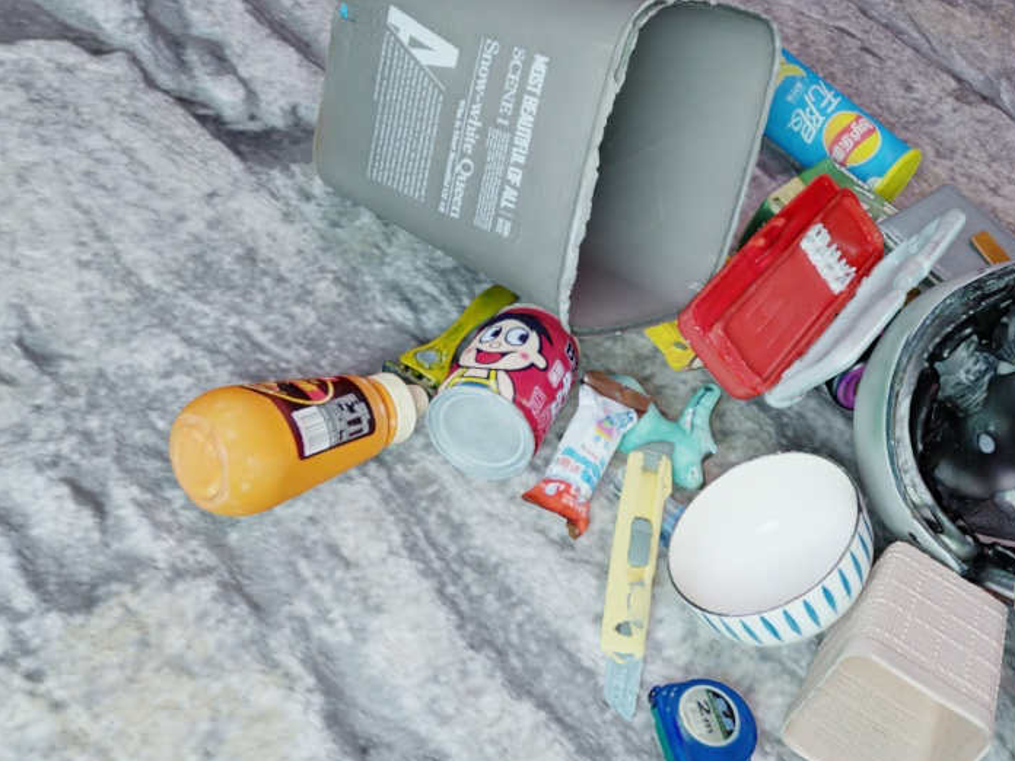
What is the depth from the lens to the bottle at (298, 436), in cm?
71.3
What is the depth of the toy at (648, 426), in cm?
83.2
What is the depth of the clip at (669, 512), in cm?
80.0
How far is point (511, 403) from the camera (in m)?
0.75
